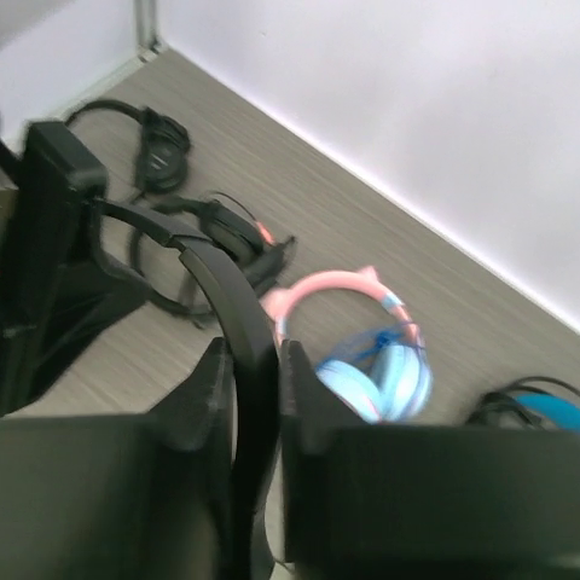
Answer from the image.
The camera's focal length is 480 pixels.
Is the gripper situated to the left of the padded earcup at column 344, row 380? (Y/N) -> Y
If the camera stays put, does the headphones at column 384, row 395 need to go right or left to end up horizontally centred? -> Left
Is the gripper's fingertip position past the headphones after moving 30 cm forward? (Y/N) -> Y
